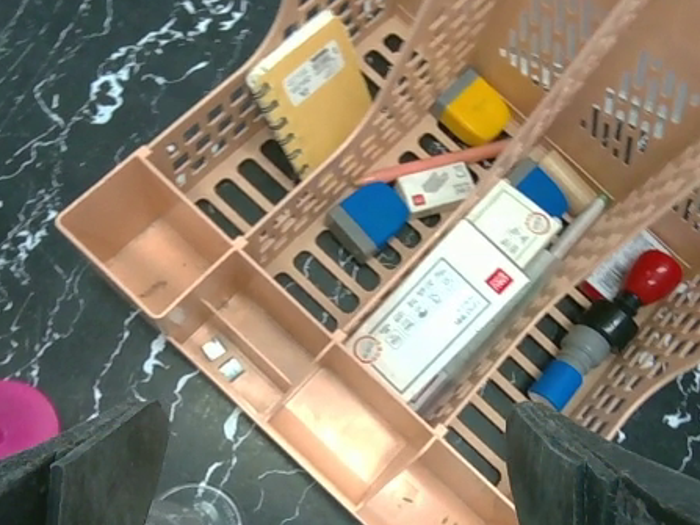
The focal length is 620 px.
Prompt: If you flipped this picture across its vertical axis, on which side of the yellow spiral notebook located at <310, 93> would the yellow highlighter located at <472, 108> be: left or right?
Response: left

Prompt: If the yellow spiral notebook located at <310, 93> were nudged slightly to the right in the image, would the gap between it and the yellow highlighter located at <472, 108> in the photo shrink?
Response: yes

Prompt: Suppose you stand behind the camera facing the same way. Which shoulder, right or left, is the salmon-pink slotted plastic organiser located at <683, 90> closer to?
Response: right

